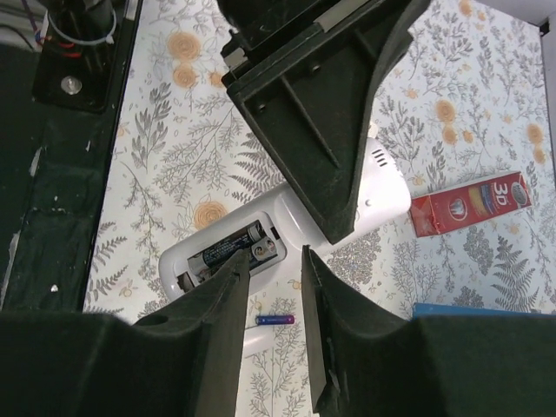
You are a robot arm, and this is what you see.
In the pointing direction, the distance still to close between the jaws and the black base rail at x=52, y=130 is 210 millimeters.
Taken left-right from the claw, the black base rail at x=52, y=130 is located 236 millimeters to the left.
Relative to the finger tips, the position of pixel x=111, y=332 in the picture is lower.
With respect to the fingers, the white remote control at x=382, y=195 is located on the right.
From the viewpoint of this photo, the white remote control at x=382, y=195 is 166 millimeters away.
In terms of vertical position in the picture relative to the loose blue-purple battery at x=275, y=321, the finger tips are further up.
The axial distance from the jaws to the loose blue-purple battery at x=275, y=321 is 72 millimeters.
